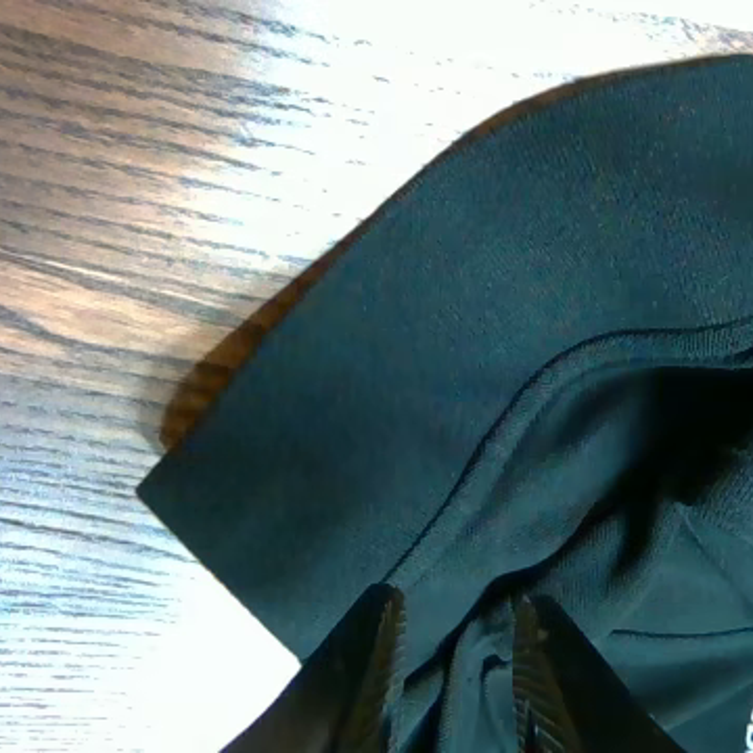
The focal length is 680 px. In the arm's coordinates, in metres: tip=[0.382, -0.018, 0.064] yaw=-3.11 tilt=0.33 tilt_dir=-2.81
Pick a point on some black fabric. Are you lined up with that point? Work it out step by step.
Black fabric: at (682, 383)
Spot straight below the gripper: (371, 431)
Offset right in the image ≈ 0.071 m
Offset up in the image ≈ 0.009 m
Image right, in the arm's axes = (cos(yaw), sin(yaw)) = (cos(-3.11), sin(-3.11)) = (-1.000, -0.032)
Image up, in the arm's axes = (-sin(yaw), cos(yaw)) = (0.032, -1.000)
Move = offset right · image right + offset up · image up = 0.071 · (-1.000, -0.032) + 0.009 · (0.032, -1.000) = (-0.071, -0.011) m
Target = tip + move = (0.382, -0.018) + (-0.071, -0.011) = (0.311, -0.029) m
Distance to move = √((-0.071)² + (-0.011)²) = 0.072 m
Lined up (within 0.02 m)? 0.072 ≥ 0.02, so no
